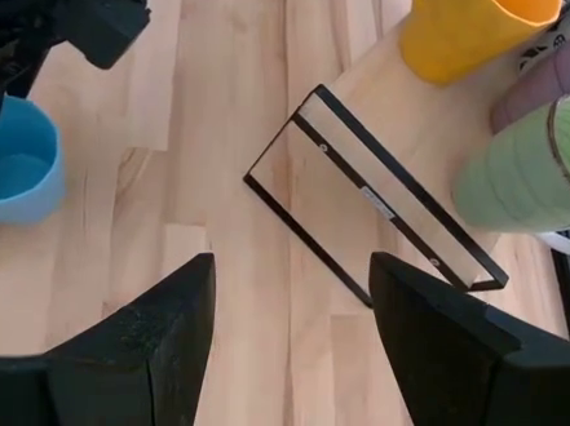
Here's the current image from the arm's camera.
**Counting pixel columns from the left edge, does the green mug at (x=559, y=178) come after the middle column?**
yes

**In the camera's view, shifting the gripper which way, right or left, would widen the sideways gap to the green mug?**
left

